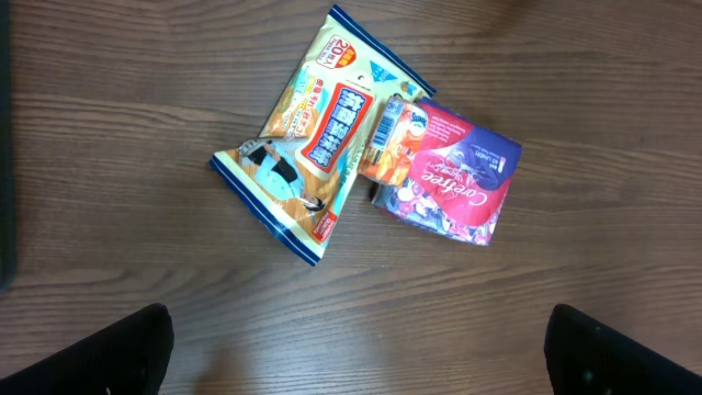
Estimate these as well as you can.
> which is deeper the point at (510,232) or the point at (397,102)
The point at (510,232) is farther.
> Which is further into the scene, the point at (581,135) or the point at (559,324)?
the point at (581,135)
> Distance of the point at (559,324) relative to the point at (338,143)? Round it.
They're about 28 centimeters apart.
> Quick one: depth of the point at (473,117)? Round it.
About 42 centimeters from the camera.
